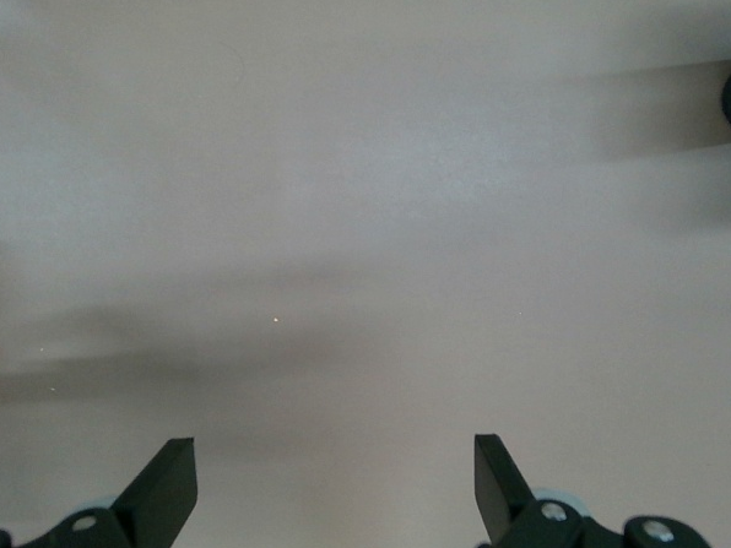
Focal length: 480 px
Work out whether the point at (384, 376) or the point at (153, 464) is the more distant one.
The point at (384, 376).

What's farther from the viewpoint: the point at (48, 499) or the point at (724, 106)?
The point at (48, 499).

Tell me the distance from the viewpoint to the point at (557, 423).
62.1cm.

For this image, determine the depth of the point at (617, 204).
57.9cm.

The point at (724, 106) is how far from the point at (557, 423)?
43.8cm.

Camera distance of the point at (131, 428)?
63.6cm.

